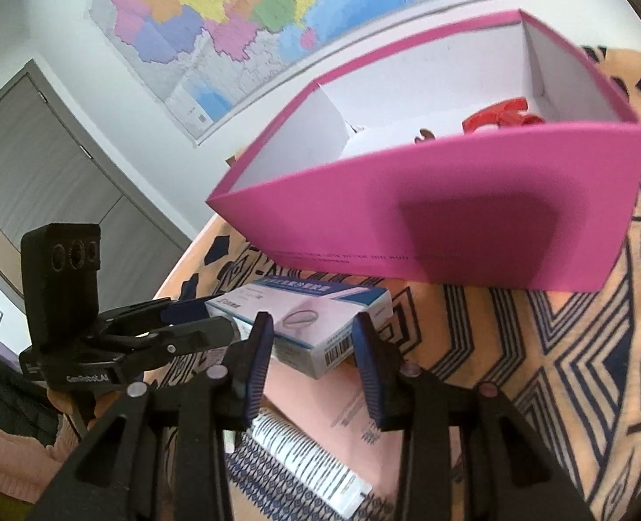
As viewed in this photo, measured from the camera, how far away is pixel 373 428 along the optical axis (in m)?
0.113

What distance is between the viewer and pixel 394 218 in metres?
0.131

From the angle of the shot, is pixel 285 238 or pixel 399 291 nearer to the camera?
pixel 399 291

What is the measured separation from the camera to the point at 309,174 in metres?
0.129

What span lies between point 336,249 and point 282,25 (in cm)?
35.7

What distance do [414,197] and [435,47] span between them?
238mm

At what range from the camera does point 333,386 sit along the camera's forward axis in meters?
0.139

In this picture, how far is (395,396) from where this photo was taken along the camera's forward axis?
0.234 feet

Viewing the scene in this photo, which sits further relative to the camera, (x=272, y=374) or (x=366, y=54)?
(x=366, y=54)

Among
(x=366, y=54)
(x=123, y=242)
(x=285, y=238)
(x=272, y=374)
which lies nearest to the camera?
(x=272, y=374)

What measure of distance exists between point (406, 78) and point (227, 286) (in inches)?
13.27

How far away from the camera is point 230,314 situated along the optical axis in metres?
0.158

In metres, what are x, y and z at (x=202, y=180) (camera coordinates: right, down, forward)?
(-0.410, -0.275, 0.848)

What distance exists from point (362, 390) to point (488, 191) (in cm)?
11.3

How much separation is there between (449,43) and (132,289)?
1490mm

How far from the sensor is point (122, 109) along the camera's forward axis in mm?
678

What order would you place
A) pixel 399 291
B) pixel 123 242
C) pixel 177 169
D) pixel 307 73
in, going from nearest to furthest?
pixel 399 291, pixel 307 73, pixel 177 169, pixel 123 242

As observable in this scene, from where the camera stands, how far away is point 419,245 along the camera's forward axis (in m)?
0.141

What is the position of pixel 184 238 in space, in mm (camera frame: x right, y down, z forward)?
(-752, -116, 1365)

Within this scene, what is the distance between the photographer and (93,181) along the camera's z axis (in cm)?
96.5

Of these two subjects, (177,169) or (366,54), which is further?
(177,169)

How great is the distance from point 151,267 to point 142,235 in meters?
0.178

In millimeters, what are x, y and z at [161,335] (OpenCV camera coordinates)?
(-90, 43, 130)
